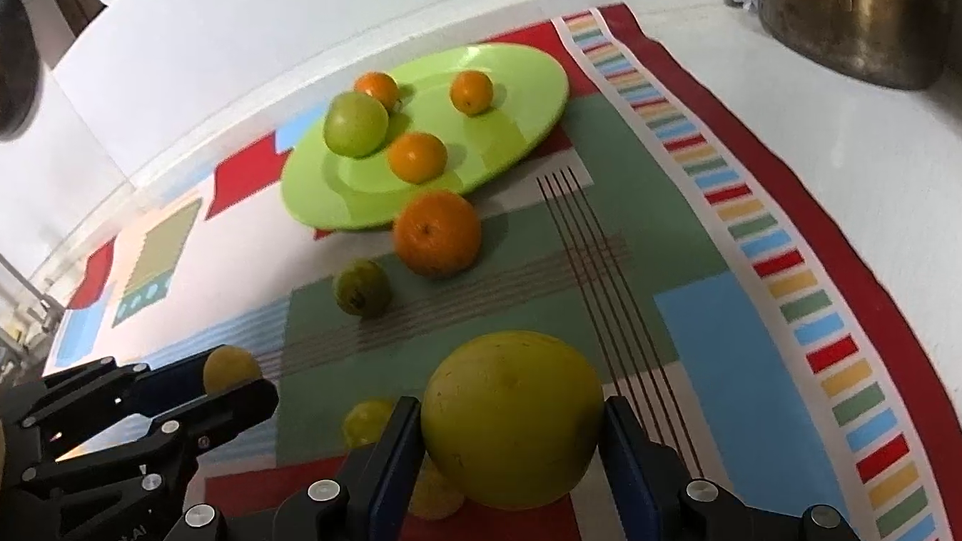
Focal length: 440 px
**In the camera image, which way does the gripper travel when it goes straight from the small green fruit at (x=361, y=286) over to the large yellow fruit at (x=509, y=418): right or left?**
Right

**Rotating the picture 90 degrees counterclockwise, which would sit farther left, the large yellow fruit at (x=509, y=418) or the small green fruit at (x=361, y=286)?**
The small green fruit

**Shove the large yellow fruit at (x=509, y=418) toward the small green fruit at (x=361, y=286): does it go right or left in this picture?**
Left

